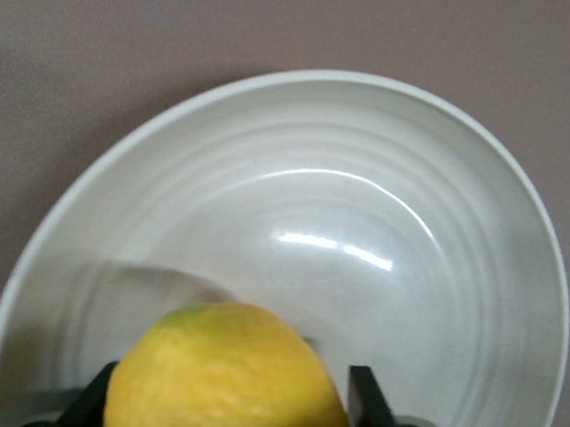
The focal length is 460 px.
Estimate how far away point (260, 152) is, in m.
0.140
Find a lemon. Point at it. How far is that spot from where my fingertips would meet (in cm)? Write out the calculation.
Where the fingertips would meet: pixel (239, 394), depth ≈ 16.4 cm
Lemon: pixel (224, 407), depth ≈ 10.4 cm
Ahead = object depth − fingertip depth = 10.4 − 16.4 = -6.0 cm
Right of the fingertips ≈ 0.0 cm
Down from the fingertips ≈ -2.0 cm
Total distance = √(ahead² + right² + down²) = √((-6.0)² + 0.0² + (-2.0)²) = 6.3 cm
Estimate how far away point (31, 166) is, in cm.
13.3
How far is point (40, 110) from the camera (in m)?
0.131
